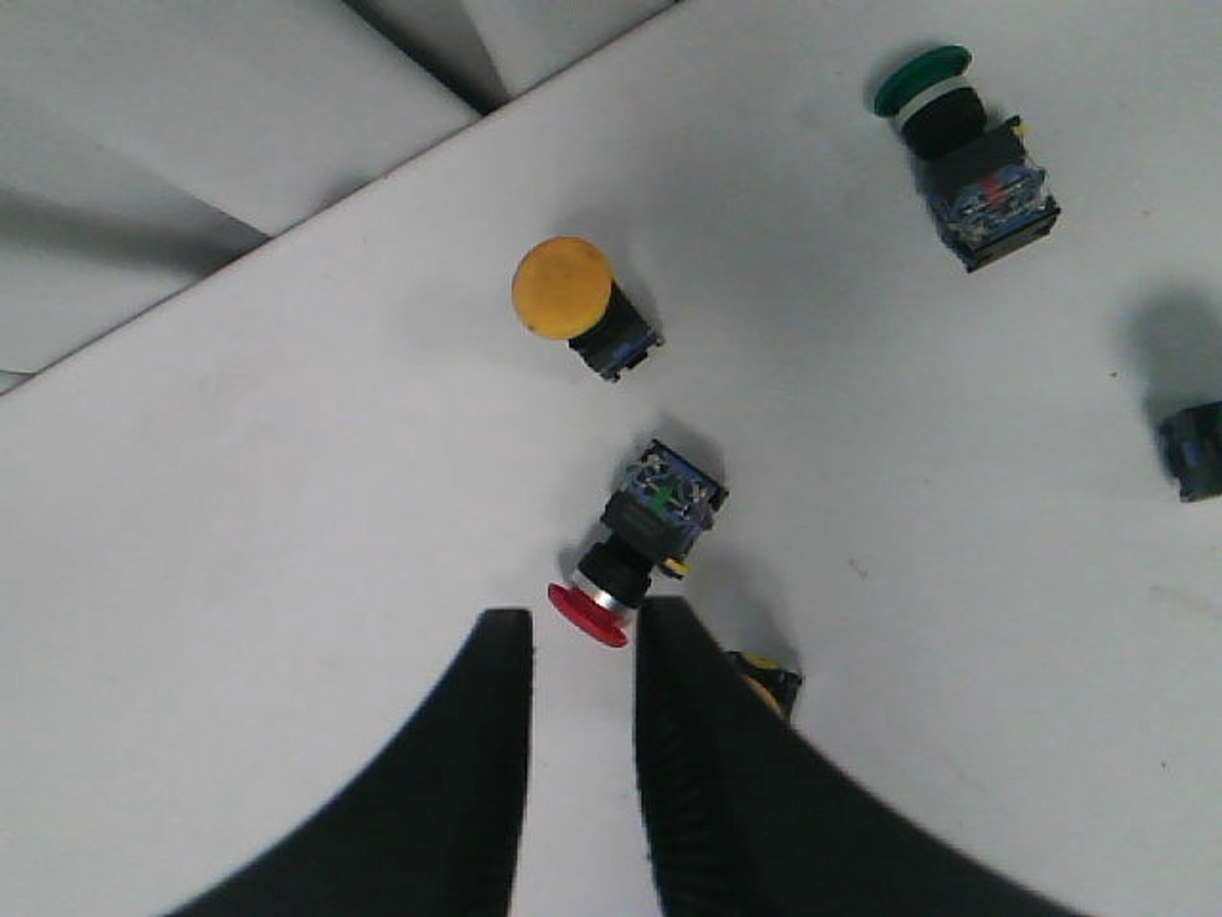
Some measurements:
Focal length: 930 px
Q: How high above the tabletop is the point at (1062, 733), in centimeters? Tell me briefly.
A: It's 0.0 centimetres up.
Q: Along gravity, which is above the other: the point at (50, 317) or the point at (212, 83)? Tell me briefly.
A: It's the point at (212, 83).
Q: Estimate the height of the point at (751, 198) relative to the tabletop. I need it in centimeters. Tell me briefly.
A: Its height is 0.0 centimetres.
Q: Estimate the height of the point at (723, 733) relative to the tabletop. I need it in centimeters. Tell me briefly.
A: Its height is 30.0 centimetres.
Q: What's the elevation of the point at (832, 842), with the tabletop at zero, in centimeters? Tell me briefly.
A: Its height is 31.4 centimetres.
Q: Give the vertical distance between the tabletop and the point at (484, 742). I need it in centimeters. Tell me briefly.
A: Its height is 31.2 centimetres.
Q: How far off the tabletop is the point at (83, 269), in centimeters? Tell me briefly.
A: It's 5.9 centimetres up.
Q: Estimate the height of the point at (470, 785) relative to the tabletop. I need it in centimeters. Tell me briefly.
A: It's 31.8 centimetres up.
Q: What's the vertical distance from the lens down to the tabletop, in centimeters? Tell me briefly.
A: It's 38.6 centimetres up.
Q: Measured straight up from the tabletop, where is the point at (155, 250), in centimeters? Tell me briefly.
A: Its height is 2.8 centimetres.
